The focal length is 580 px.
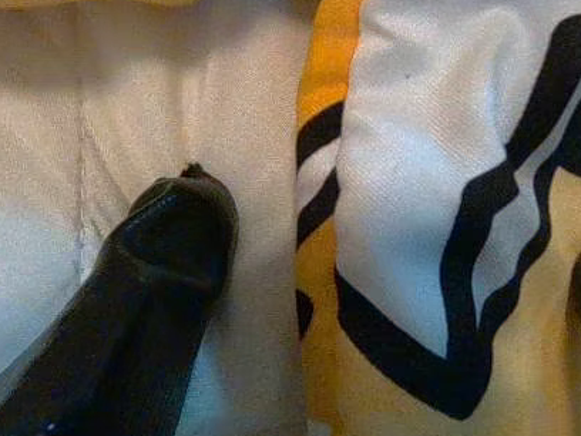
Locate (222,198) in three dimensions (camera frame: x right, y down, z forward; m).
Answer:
(-0.011, -0.003, 0.095)

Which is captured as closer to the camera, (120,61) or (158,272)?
(158,272)

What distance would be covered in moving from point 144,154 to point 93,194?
1.0 cm

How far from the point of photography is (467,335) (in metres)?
0.077

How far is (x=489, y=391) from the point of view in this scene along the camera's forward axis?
0.262ft

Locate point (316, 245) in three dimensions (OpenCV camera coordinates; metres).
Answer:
(0.004, 0.004, 0.079)

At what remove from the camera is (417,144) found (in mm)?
74

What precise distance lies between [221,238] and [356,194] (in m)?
0.028

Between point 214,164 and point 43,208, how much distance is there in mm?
27

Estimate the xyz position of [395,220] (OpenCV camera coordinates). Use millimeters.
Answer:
(13, 0, 73)

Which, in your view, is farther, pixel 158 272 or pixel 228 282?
pixel 228 282

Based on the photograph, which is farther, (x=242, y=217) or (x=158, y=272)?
(x=242, y=217)

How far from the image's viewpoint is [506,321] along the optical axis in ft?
0.270

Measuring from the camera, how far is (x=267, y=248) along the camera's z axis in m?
0.099

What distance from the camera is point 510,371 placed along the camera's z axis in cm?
8.2

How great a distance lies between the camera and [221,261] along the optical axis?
0.092 m

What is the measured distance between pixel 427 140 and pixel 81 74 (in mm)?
60

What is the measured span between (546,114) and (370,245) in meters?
0.035

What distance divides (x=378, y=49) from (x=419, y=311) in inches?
1.40

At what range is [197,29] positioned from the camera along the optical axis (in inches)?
3.92

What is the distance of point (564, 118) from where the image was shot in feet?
0.282
